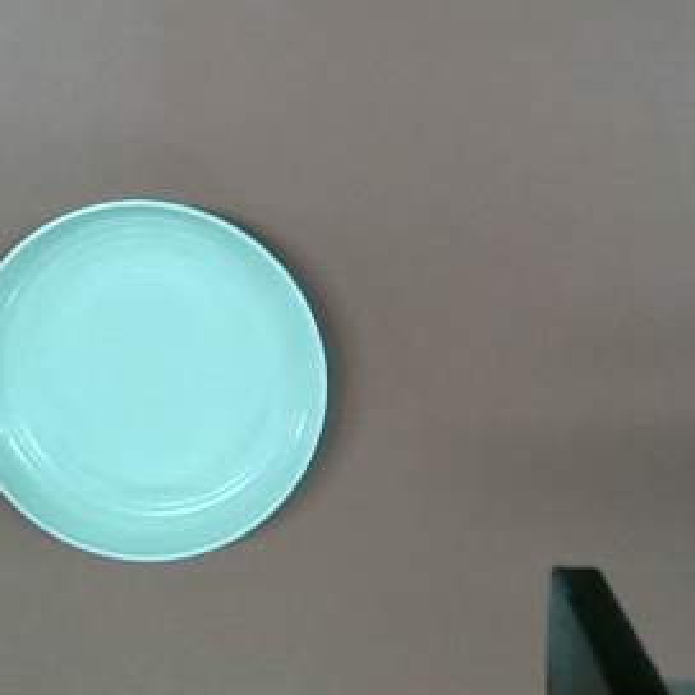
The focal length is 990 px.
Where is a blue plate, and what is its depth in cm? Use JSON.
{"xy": [141, 366], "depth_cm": 55.0}
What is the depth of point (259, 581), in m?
0.566
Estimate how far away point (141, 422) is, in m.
0.553
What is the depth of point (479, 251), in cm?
54.4
